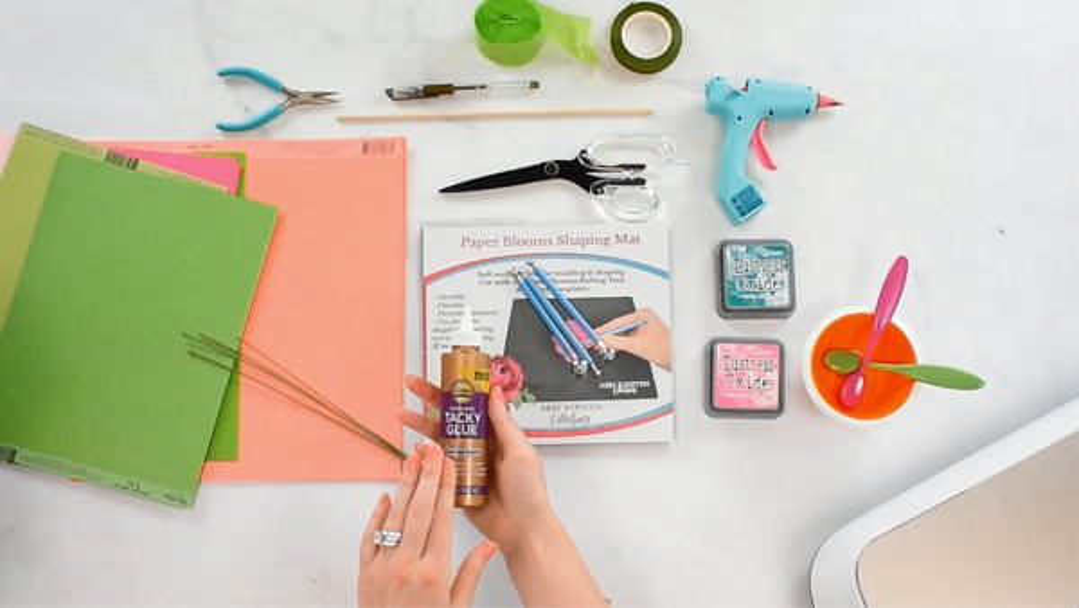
Tell me how long the green spoon near (x=905, y=369) is, end to end. Report lengths in centimeters. Tell me briefly. About 13.4 centimeters, I think.
Not the length, the width: how wide is the black handled scissors (centimeters)? Tell me briefly. About 6.1 centimeters.
What's the distance from my viewpoint to the black handled scissors (centimeters)? Tell me briefly. Close to 90.9 centimeters.
